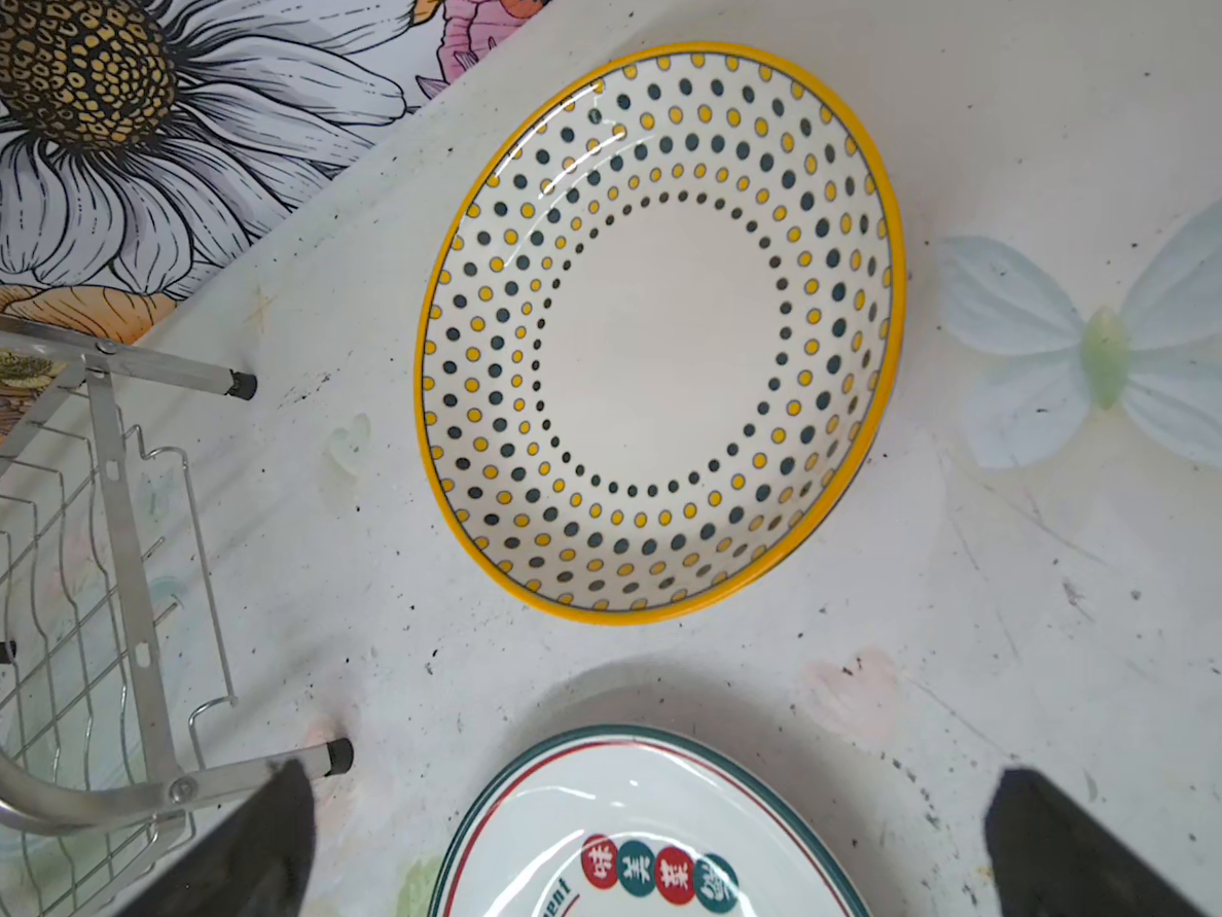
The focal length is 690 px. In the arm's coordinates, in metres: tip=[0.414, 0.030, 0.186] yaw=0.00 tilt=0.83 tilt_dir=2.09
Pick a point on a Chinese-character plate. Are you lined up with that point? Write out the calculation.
Chinese-character plate: at (634, 874)
Going straight down, the gripper lands at: (883, 670)
Offset right in the image ~ -0.098 m
Offset up in the image ~ -0.073 m
Image right, in the arm's axes = (cos(yaw), sin(yaw)) = (cos(0.00), sin(0.00)) = (1.000, 0.000)
Image up, in the arm's axes = (-sin(yaw), cos(yaw)) = (0.000, 1.000)
Move = offset right * image right + offset up * image up = -0.098 * (1.000, 0.000) + (-0.073) * (0.000, 1.000) = (-0.098, -0.073) m
New position = tip + move = (0.414, 0.030) + (-0.098, -0.073) = (0.316, -0.043) m
Distance to move = sqrt((-0.098)**2 + (-0.073)**2) = 0.122 m
Lined up (within 0.02 m)? 0.122 >= 0.02, so no
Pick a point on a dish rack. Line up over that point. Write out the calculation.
Dish rack: at (112, 801)
Going straight down, the gripper lands at: (883, 670)
Offset right in the image ~ -0.271 m
Offset up in the image ~ -0.045 m
Image right, in the arm's axes = (cos(yaw), sin(yaw)) = (cos(0.00), sin(0.00)) = (1.000, 0.000)
Image up, in the arm's axes = (-sin(yaw), cos(yaw)) = (0.000, 1.000)
Move = offset right * image right + offset up * image up = -0.271 * (1.000, 0.000) + (-0.045) * (0.000, 1.000) = (-0.271, -0.045) m
New position = tip + move = (0.414, 0.030) + (-0.271, -0.045) = (0.143, -0.015) m
Distance to move = sqrt((-0.271)**2 + (-0.045)**2) = 0.275 m
Lined up before the move (within 0.02 m)? 0.275 >= 0.02, so no
